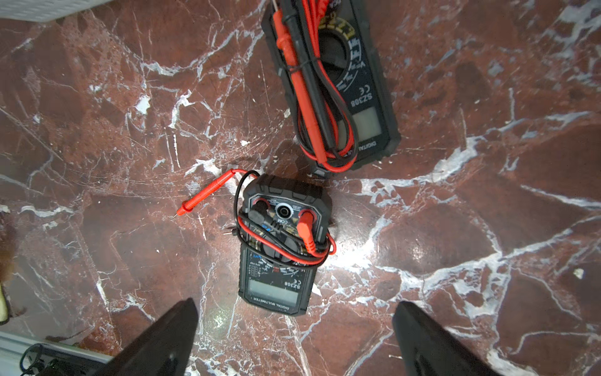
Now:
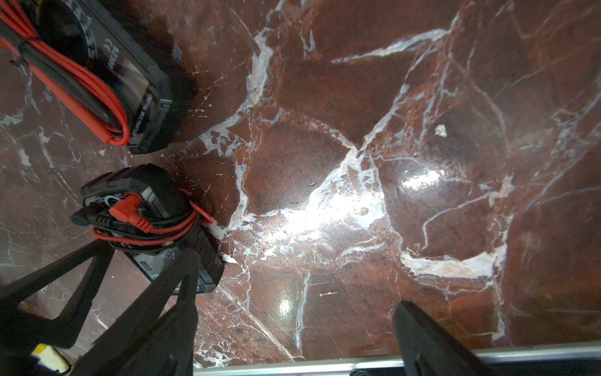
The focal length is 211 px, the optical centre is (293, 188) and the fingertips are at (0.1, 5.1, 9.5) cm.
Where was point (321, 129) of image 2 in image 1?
[480, 227]
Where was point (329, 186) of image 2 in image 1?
[459, 271]
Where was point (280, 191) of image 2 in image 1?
[409, 255]
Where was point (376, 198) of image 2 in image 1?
[495, 298]
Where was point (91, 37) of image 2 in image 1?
[352, 76]
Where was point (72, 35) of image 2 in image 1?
[335, 65]
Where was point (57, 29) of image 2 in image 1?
[326, 55]
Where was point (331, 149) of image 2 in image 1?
[480, 245]
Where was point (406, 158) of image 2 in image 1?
[540, 279]
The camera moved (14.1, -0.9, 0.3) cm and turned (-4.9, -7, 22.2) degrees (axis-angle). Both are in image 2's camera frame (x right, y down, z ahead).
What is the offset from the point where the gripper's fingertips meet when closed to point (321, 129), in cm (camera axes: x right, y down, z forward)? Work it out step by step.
In image 1: (480, 227)
Lens distortion: small
Without the rotation = (480, 227) rotated by (4.9, 7, -22.2) degrees = (530, 124)
Disparity in x = 530 − 321 = 209 px
Pixels from centre = 530 − 293 = 237 px
Depth = (focal length × move right − pixels from centre × move ahead) ÷ disparity = (211 × 14.1 − 237 × 0.3) ÷ 209 = (2975.1 − 71.1) ÷ 209 = 2904 ÷ 209 = 13.9 cm
Right of the camera ≈ 1.8 cm
Down from the camera ≈ -3.6 cm
Offset = (right, down, depth) − fingertips = (1.8, -3.6, 13.9) − (0.1, 5.1, 9.5) = (1.7, -8.7, 4.4) cm
Between the fingers? no
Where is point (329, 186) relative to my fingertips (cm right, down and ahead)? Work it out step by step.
In image 1: (459, 271)
Lens distortion: small
Without the rotation = (459, 271) rotated by (4.9, 7, -22.2) degrees = (520, 180)
Disparity in x = 520 − 329 = 191 px
Pixels from centre = 520 − 293 = 227 px
Depth = (focal length × move right − pixels from centre × move ahead) ÷ disparity = (211 × 14.1 − 227 × 0.3) ÷ 191 = (2975.1 − 68.1) ÷ 191 = 2907 ÷ 191 = 15.2 cm
Right of the camera = (x − centre x) × depth ÷ focal length = (329 − 293) × 15.2 ÷ 211 = 2.6 cm
Down from the camera = (y − centre y) × depth ÷ focal length = (186 − 188) × 15.2 ÷ 211 = -0.1 cm
Offset = (right, down, depth) − fingertips = (2.6, -0.1, 15.2) − (0.1, 5.1, 9.5) = (2.5, -5.2, 5.7) cm
Between the fingers? no
